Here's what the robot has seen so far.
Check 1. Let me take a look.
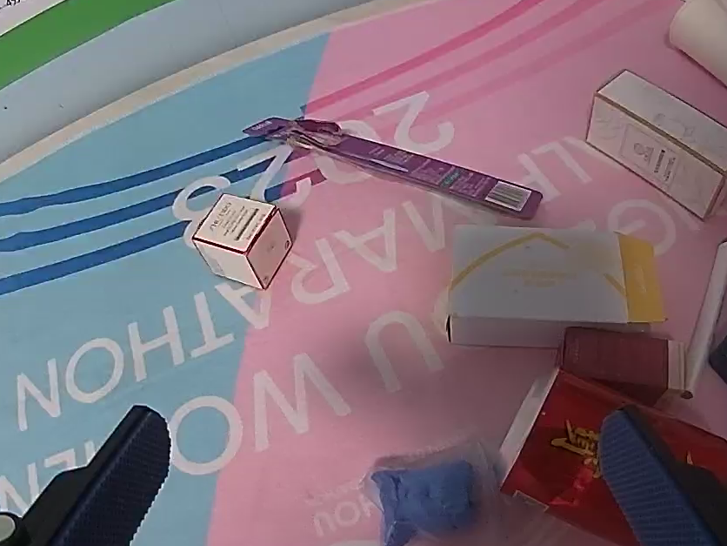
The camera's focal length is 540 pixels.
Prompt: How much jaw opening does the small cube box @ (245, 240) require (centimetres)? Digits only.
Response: 6.2

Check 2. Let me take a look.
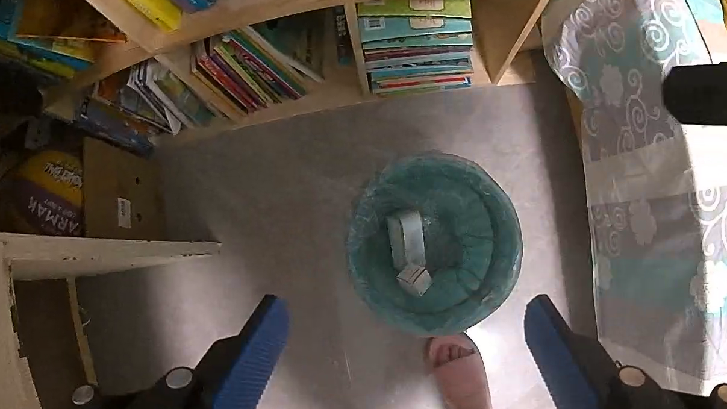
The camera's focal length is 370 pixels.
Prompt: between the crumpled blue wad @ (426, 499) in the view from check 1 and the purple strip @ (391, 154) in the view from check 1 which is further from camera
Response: purple strip

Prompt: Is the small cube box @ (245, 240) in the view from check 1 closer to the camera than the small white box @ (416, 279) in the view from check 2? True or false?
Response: true

